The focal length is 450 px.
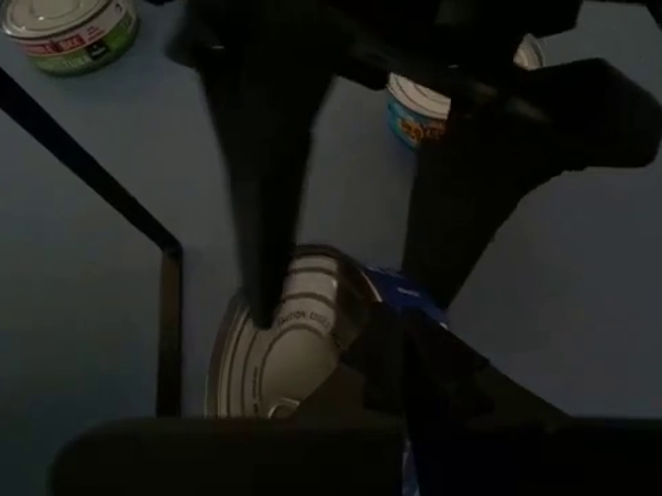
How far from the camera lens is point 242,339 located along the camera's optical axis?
0.147 metres

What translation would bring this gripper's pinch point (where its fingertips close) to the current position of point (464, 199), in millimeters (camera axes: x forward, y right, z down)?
(31, 24, -36)

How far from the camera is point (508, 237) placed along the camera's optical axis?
219 mm

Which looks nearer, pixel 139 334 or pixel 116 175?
pixel 139 334

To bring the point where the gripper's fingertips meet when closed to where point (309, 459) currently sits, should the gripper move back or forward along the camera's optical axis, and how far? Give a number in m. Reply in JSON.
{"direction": "back", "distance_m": 0.072}

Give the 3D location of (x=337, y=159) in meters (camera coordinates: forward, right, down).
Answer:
(0.260, 0.004, -0.052)

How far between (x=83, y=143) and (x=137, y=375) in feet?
0.545

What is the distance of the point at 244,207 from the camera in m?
0.118

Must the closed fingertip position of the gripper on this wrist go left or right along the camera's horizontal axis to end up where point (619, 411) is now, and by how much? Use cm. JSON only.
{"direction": "right", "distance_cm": 10.1}

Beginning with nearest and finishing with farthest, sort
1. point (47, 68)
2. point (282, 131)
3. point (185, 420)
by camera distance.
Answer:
point (185, 420)
point (282, 131)
point (47, 68)

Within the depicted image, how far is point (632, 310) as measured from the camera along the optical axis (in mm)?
192

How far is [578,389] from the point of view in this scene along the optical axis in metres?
0.181

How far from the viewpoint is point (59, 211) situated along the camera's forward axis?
0.275 m

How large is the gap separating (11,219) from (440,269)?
26.3 cm

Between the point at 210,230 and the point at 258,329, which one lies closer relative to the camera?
the point at 258,329

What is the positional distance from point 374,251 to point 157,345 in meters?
0.116

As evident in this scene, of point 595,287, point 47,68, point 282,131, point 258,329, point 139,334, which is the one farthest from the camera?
point 47,68

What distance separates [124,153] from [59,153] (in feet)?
0.397

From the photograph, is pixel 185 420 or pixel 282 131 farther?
pixel 282 131

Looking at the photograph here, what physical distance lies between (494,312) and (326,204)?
0.105 m

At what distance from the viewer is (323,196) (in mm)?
250

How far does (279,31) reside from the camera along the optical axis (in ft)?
0.314

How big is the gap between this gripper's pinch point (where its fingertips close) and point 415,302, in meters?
0.027

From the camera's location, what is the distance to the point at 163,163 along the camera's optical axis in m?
0.281

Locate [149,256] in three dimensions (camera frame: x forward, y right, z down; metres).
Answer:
(0.249, -0.097, 0.005)

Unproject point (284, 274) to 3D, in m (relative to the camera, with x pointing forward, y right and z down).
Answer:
(0.130, -0.013, 0.008)

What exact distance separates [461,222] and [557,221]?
0.108 m
